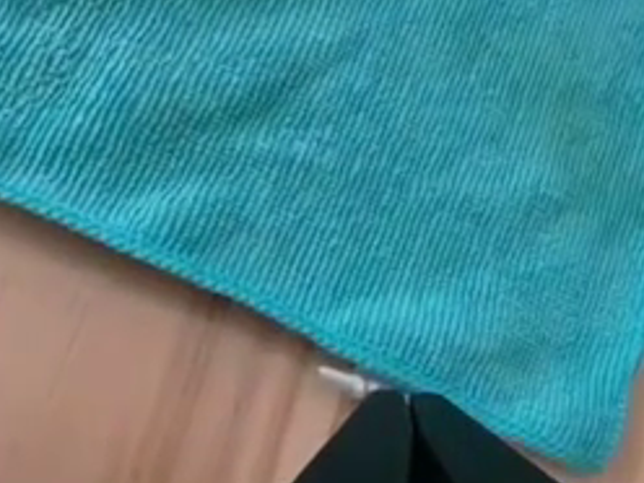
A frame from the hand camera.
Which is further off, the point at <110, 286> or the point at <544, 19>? point at <544, 19>
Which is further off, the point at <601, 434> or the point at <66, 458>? point at <601, 434>
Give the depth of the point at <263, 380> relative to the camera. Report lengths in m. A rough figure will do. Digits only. 0.19
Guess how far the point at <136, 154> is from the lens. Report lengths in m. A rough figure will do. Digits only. 0.20
